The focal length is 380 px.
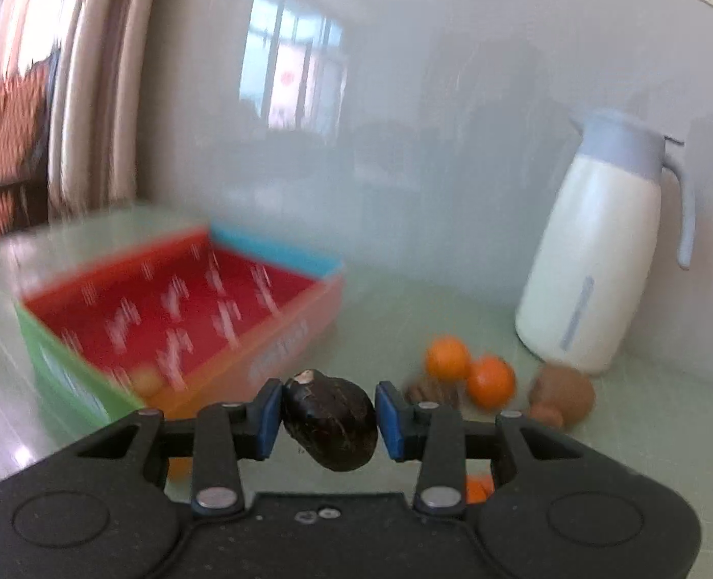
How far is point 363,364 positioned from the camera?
31.7 centimetres

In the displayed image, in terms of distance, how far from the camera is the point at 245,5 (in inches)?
19.69

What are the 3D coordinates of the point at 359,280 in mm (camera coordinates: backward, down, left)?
(-477, -11, -4)

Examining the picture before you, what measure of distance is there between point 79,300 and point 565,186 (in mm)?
464

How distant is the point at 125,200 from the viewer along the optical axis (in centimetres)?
66.3

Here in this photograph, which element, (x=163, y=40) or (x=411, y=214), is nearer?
(x=411, y=214)

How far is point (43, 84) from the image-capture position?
59.1 centimetres

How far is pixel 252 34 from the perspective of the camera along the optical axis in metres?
0.51

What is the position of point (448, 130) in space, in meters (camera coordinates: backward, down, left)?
(-0.454, -0.205, -0.121)

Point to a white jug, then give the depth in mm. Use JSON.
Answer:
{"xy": [594, 264], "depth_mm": 311}

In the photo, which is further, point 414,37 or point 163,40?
point 163,40

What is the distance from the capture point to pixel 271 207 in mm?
594

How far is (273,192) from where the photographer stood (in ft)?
1.92

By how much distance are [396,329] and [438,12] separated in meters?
0.42

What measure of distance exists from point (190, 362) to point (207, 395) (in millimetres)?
95

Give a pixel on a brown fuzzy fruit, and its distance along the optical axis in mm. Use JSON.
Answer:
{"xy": [563, 392], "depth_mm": 257}

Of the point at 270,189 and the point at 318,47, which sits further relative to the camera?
the point at 270,189

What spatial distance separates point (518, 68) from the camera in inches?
15.39

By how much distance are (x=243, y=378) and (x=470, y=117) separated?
410mm
